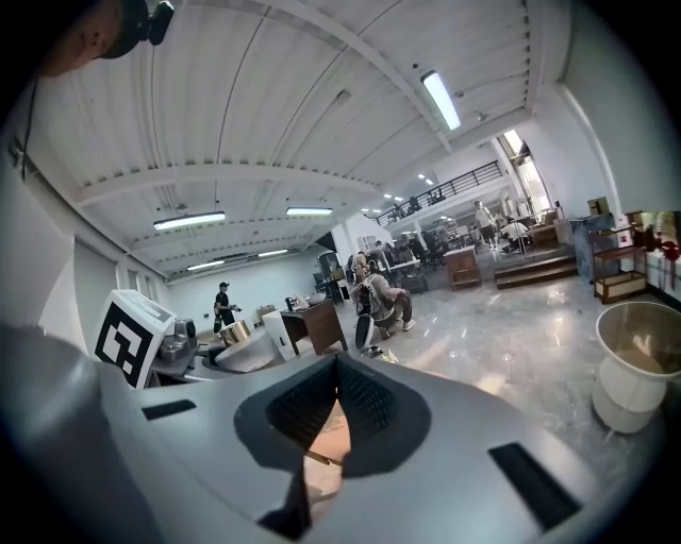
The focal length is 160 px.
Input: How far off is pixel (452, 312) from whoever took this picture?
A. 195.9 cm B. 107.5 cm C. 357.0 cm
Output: A
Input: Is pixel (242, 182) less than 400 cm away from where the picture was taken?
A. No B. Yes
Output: B
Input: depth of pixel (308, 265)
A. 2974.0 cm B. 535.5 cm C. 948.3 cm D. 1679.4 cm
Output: B
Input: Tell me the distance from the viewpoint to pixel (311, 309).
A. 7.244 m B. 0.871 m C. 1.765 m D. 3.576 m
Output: C
